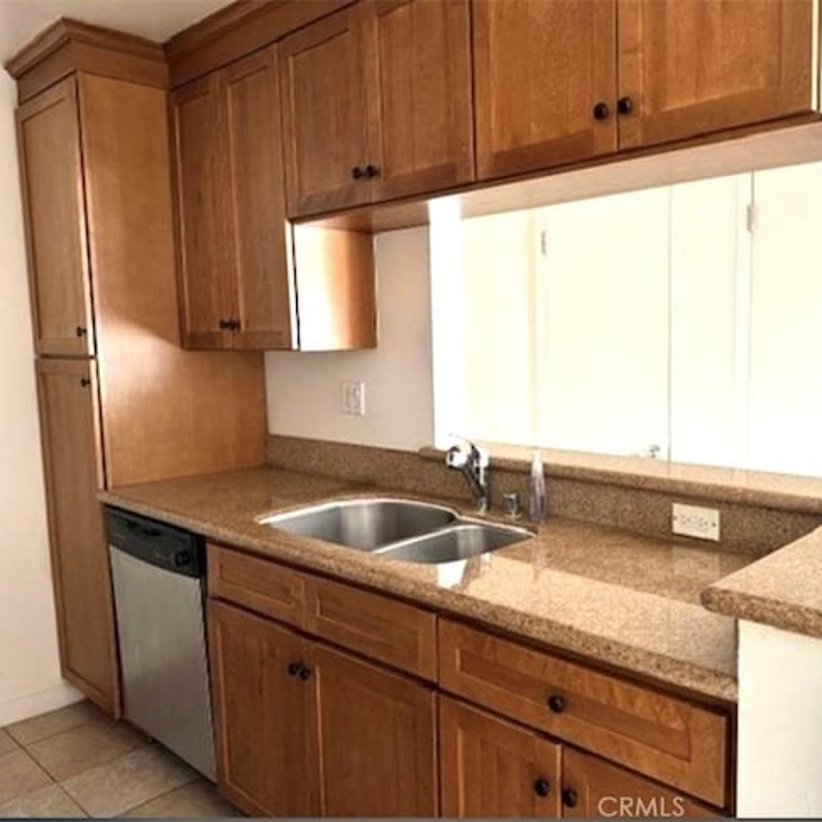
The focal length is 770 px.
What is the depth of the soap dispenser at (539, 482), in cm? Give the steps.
Opposite edges: (538, 449), (537, 524)
Real size ~ 19.7 cm
Apparent size = sqrt((538 - 537)**2 + (524 - 449)**2) = 75 px
Depth = focal length * real size / apparent size = 770 * 19.7 / 75 = 202.3 cm
